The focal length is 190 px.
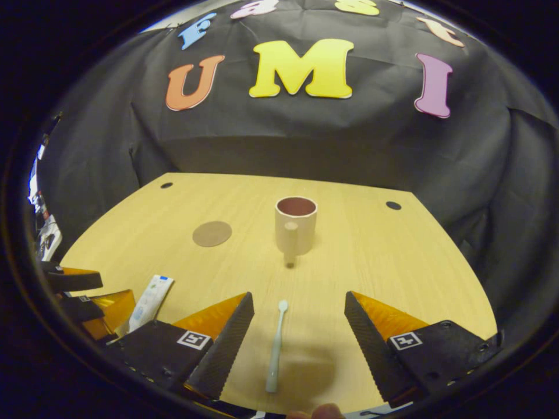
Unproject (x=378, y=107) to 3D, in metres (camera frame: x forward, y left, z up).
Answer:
(0.443, -0.299, 0.375)

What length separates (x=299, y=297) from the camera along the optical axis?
0.885 ft

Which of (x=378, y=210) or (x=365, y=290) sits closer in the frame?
(x=365, y=290)

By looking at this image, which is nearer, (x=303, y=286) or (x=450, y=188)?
(x=303, y=286)

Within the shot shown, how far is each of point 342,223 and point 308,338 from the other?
324mm

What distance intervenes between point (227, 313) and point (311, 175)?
0.624m

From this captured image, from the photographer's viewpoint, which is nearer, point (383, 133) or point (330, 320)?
point (330, 320)

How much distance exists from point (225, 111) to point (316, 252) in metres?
0.629

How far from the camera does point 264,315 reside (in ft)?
0.786

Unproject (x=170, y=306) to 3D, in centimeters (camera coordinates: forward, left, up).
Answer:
(23.6, 19.4, -18.4)

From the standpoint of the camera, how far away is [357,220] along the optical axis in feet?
1.498

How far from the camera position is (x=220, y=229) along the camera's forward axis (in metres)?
0.425

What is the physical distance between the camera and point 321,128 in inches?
21.51

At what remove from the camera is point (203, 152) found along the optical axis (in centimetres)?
70.0

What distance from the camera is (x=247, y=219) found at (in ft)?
1.514

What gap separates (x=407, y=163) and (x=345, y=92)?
35.7 cm

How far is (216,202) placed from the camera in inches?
21.06

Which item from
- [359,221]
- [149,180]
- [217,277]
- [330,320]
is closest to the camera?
[330,320]

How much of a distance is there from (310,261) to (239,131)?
0.559 metres

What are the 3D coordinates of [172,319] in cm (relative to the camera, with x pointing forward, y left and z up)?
(21.5, 18.5, -19.8)

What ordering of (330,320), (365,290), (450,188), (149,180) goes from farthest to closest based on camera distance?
(149,180), (450,188), (365,290), (330,320)

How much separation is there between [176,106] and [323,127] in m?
0.647

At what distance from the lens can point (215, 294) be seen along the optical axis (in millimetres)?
271
